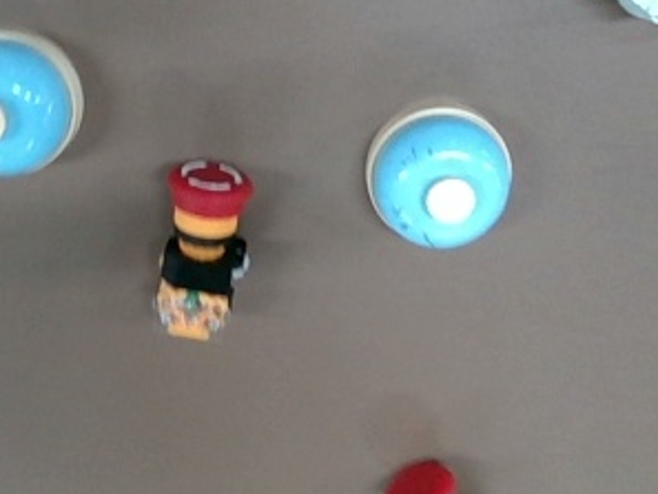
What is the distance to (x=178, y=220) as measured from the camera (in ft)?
1.235

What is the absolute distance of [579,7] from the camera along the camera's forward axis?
372 mm

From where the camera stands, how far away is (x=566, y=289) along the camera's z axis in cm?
42.2

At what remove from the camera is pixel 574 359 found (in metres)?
0.436

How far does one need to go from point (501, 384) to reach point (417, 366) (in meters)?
0.044

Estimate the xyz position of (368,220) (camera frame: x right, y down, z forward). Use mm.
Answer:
(18, -13, 406)

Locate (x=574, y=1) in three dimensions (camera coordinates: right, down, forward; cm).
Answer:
(10.4, -10.5, 37.1)

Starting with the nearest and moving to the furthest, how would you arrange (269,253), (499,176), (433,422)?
(499,176)
(269,253)
(433,422)

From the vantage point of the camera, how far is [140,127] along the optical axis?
386 millimetres

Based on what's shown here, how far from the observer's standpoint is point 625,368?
439 millimetres

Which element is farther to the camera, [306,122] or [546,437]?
[546,437]

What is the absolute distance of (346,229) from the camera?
16.04 inches

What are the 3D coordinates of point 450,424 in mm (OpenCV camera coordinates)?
(62, 91, 449)

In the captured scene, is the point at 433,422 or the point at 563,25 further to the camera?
the point at 433,422

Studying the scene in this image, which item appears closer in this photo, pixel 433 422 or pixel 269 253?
pixel 269 253

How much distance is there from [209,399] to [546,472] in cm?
18.0

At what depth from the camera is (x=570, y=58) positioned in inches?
14.98

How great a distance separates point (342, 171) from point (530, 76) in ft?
0.305

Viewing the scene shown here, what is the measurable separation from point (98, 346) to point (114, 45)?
15.2 cm

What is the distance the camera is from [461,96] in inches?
15.17

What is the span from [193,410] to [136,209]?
113mm

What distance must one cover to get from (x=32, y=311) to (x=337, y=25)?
0.671 feet

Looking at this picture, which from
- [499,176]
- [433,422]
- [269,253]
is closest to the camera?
[499,176]
